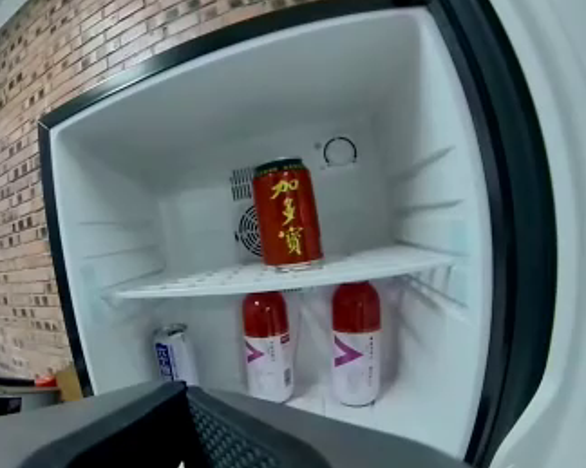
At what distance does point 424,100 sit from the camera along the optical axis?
0.23m

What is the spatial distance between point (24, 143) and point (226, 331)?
3.915 ft

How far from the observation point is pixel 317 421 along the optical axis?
79mm

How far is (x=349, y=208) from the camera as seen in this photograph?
0.40 m

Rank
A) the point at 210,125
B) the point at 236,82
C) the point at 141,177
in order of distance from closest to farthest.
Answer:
the point at 236,82 → the point at 210,125 → the point at 141,177

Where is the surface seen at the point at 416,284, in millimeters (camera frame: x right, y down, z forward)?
(145, 56, 324)

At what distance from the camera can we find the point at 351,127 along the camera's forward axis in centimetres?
38.9

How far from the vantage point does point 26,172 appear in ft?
2.51

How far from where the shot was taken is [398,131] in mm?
304

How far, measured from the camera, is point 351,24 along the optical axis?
0.640 feet

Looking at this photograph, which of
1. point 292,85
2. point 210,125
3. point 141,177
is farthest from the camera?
point 141,177

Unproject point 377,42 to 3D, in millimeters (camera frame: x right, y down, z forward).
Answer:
(80, -159, 218)

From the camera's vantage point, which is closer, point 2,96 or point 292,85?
point 292,85

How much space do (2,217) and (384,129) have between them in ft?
4.94

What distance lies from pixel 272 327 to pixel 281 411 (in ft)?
0.94

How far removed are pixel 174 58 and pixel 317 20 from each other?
12.0 centimetres

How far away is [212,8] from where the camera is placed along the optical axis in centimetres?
67.2

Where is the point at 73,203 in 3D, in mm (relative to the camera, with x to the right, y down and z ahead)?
(-233, -38, 230)

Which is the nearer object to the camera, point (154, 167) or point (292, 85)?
point (292, 85)

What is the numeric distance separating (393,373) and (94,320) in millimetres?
413

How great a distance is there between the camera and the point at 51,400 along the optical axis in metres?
0.20

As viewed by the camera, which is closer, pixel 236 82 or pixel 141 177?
pixel 236 82

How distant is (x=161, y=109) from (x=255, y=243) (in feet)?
0.74
